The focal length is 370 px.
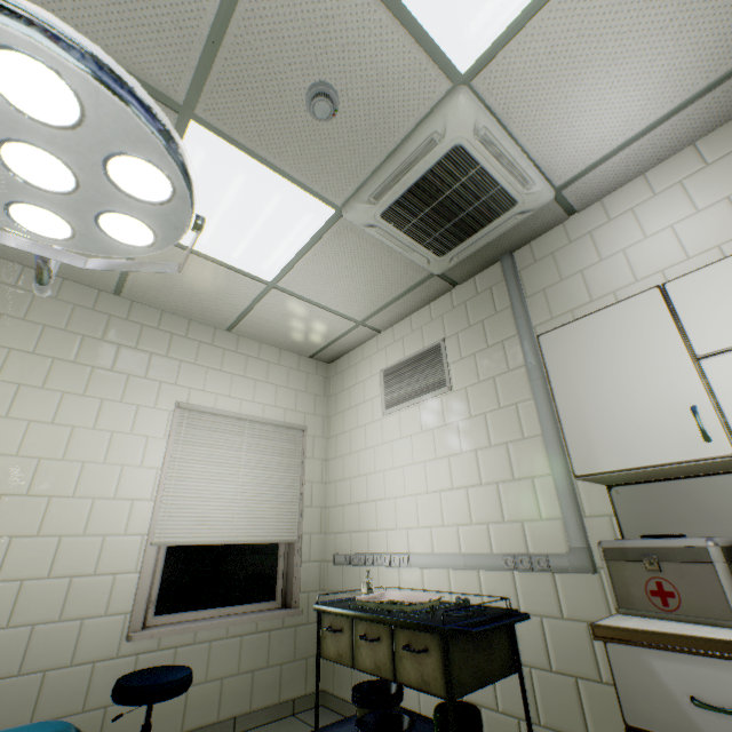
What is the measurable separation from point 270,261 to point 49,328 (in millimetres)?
1800

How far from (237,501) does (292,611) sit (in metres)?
1.06

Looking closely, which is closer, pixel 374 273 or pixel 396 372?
pixel 374 273

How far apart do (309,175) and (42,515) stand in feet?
9.38

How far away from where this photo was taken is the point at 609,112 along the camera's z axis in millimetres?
1961

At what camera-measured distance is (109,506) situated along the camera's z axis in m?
2.72

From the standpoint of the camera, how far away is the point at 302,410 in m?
4.13

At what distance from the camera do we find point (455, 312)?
320 cm

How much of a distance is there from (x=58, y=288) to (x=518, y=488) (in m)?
3.84

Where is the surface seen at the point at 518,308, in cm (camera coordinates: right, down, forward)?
(112, -42, 268)

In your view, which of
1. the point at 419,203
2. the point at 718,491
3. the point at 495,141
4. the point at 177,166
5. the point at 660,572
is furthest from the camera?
the point at 419,203

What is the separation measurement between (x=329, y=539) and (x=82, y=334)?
2.89 m

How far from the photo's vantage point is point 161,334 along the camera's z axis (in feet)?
11.2

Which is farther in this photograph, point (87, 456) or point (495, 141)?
point (87, 456)

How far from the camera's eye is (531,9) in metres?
1.58

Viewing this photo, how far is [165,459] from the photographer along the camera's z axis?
120 inches

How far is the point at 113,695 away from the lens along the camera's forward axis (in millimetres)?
2064

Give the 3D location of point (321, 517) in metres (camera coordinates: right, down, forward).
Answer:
(-0.46, 1.58, 3.82)

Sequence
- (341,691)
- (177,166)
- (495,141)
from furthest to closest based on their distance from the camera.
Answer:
(341,691)
(495,141)
(177,166)

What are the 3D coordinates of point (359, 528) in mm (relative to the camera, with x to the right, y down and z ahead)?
(-59, 1519, 3410)

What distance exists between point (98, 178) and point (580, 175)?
8.47 feet

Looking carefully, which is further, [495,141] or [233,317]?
[233,317]

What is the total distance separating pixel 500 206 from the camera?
2.41 metres
